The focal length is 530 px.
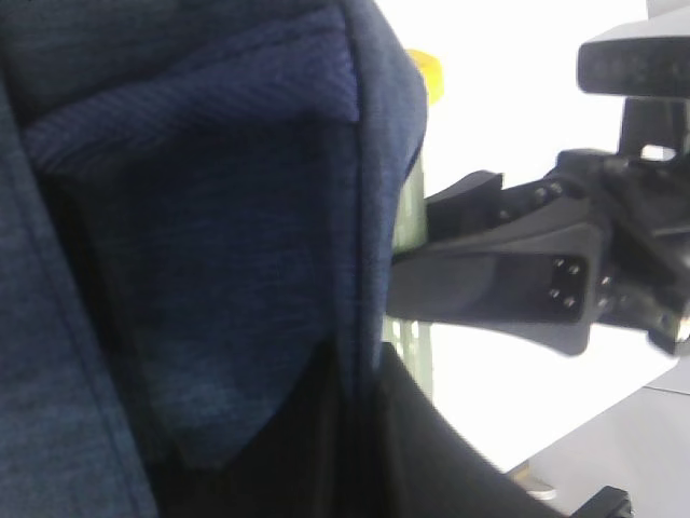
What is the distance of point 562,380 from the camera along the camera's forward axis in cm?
55.6

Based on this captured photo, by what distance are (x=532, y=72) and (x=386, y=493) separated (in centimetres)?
53.3

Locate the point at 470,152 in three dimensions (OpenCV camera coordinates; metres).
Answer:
(0.113, -0.079, 0.477)

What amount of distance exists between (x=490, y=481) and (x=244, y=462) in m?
0.033

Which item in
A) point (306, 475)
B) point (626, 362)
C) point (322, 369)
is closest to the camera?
point (306, 475)

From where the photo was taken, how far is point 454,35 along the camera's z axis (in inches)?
18.37

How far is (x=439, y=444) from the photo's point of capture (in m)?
0.078

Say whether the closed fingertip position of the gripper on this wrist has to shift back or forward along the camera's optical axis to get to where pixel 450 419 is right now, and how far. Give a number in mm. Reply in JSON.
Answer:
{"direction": "forward", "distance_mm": 336}

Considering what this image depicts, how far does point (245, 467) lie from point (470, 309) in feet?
0.346

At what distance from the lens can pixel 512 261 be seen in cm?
16.1

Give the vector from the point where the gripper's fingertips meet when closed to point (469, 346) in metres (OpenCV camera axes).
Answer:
(0.109, 0.062, 0.353)

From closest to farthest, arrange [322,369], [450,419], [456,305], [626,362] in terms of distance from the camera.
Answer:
1. [322,369]
2. [456,305]
3. [450,419]
4. [626,362]

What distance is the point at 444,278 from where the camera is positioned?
16.0 cm

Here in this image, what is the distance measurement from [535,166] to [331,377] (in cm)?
48.4

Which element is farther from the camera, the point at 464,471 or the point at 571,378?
the point at 571,378

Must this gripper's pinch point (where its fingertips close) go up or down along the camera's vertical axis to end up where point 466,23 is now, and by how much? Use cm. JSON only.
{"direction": "up", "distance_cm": 22.6}

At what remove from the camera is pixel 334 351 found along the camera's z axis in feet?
0.355

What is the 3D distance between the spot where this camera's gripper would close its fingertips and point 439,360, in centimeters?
34.6

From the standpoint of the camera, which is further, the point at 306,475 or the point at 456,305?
the point at 456,305

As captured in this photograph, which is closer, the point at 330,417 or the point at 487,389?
the point at 330,417

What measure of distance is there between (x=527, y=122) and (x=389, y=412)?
493 millimetres

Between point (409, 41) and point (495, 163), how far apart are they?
14.0 centimetres

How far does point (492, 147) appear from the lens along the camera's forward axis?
49.4 centimetres

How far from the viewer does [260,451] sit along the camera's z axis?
0.076 m

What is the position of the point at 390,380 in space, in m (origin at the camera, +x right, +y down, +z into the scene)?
(0.008, 0.025, 0.097)

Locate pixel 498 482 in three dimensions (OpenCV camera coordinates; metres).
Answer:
(0.019, 0.031, 0.068)

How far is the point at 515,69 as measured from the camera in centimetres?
51.4
